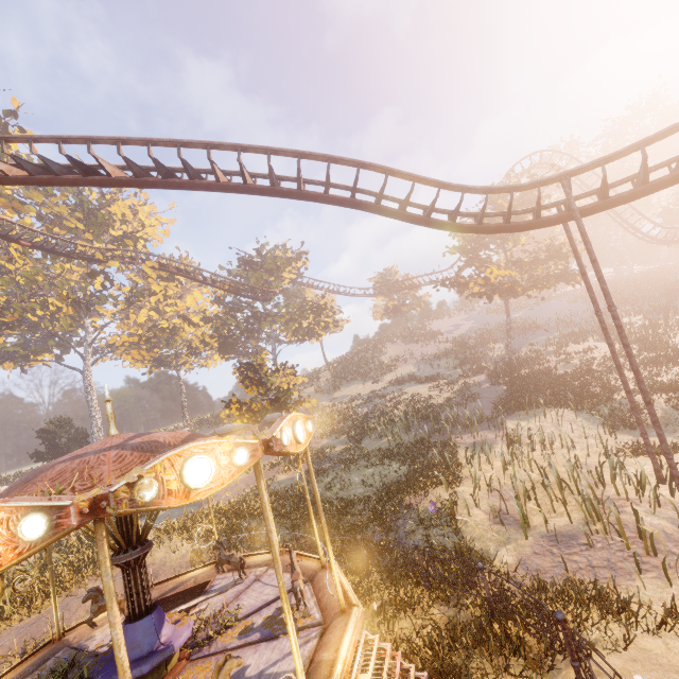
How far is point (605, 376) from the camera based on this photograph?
21891 mm

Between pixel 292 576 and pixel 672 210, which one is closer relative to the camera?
pixel 292 576

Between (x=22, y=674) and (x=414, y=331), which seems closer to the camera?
(x=22, y=674)

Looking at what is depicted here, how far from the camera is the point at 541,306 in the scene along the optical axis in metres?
52.3

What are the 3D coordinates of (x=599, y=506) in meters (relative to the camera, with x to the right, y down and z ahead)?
(7.27, 4.66, 9.48)

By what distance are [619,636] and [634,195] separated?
10583 millimetres

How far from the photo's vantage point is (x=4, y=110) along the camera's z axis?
3456 cm

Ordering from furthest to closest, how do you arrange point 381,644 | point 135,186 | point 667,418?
point 667,418, point 135,186, point 381,644

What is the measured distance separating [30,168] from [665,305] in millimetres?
45088

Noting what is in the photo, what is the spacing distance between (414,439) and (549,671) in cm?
1390

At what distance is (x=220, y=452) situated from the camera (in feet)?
14.3

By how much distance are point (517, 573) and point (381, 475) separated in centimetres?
875

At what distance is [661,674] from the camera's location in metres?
5.24

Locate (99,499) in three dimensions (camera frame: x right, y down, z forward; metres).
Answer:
(-2.46, 1.64, 3.48)

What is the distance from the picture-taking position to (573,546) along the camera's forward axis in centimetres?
859

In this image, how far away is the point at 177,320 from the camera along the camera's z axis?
40.2 m

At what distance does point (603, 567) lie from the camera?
7.85m

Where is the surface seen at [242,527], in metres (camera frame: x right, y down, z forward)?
(-4.02, 7.80, 14.05)

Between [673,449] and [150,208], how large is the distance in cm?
4831

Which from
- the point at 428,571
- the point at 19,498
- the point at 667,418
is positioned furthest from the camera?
the point at 667,418

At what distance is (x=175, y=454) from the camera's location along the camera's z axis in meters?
4.00

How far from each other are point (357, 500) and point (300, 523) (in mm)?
2445

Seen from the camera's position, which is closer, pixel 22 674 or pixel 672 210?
pixel 22 674
